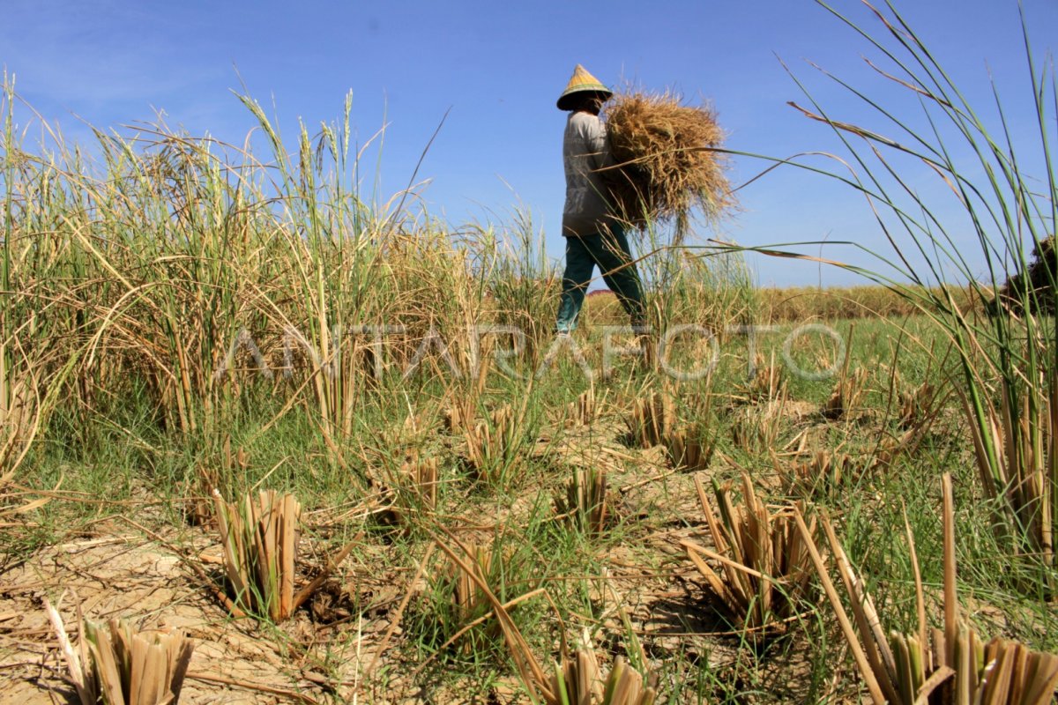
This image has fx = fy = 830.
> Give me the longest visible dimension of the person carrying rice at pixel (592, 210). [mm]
1620
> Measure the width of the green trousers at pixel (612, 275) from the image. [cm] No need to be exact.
45
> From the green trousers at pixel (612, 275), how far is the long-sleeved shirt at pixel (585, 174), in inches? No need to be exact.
26
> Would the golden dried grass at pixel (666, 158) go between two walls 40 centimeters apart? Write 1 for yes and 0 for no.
0
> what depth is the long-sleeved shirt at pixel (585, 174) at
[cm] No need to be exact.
474
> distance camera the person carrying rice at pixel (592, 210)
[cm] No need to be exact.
488
